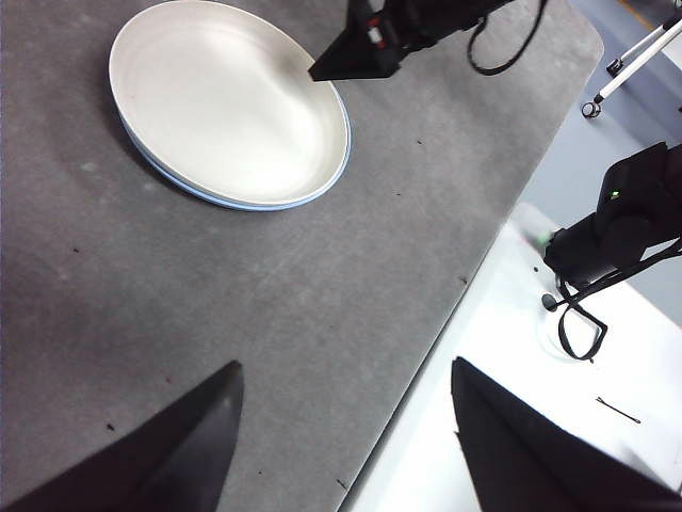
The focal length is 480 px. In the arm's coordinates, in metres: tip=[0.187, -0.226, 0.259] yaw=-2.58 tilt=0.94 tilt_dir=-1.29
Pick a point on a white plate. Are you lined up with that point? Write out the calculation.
White plate: at (229, 101)
Going straight down, the gripper lands at: (224, 478)
Error right in the picture ~ -0.036 m
Error up in the picture ~ 0.305 m
Picture right, in the arm's axes = (cos(yaw), sin(yaw)) = (cos(-2.58), sin(-2.58)) = (-0.846, -0.533)
Picture up, in the arm's axes = (-sin(yaw), cos(yaw)) = (0.533, -0.846)
Move = error right * picture right + error up * picture up = -0.036 * (-0.846, -0.533) + 0.305 * (0.533, -0.846) = (0.193, -0.239) m
Target = tip + move = (0.187, -0.226) + (0.193, -0.239) = (0.380, -0.465) m
Distance to move = sqrt(0.193**2 + (-0.239)**2) = 0.307 m
Lined up (within 0.02 m)? 0.307 >= 0.02, so no
